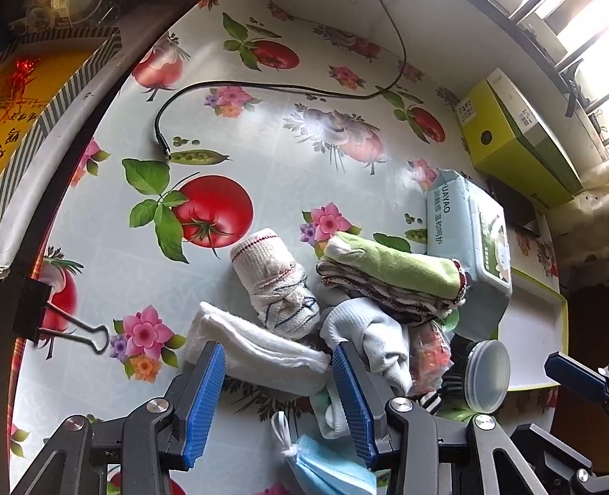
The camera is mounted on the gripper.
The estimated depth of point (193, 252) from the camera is 21.9 centimetres.
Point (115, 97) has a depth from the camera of 20.7 centimetres.
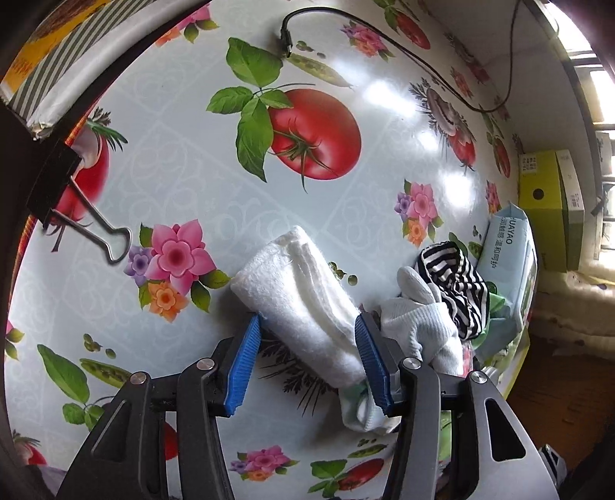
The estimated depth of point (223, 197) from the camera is 12.2 centimetres.
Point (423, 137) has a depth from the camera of 17.6 centimetres.
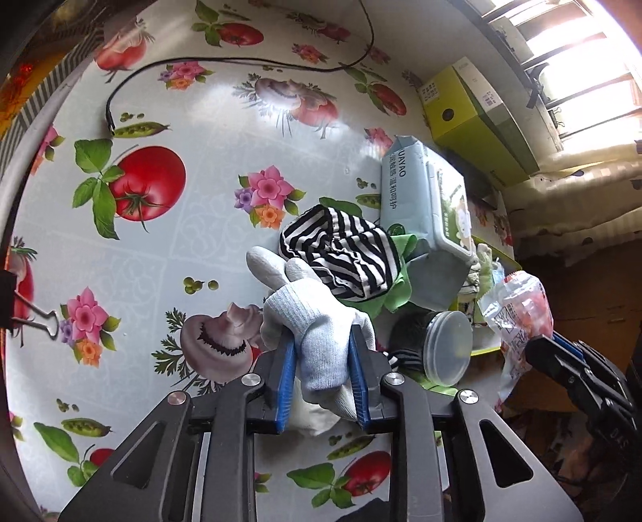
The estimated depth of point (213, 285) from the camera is 16.8 centimetres.
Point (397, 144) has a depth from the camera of 23.9 centimetres.
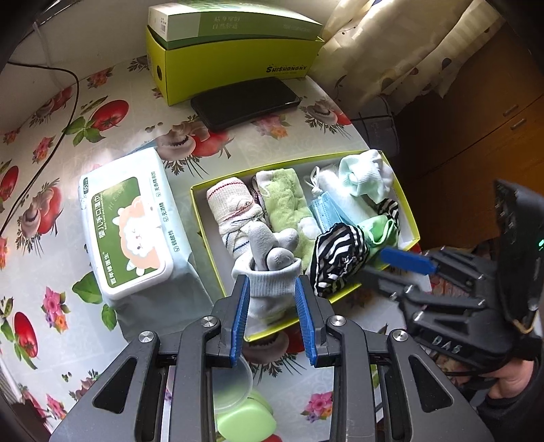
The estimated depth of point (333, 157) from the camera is 25.2 centimetres.
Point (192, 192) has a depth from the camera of 18.6 centimetres.
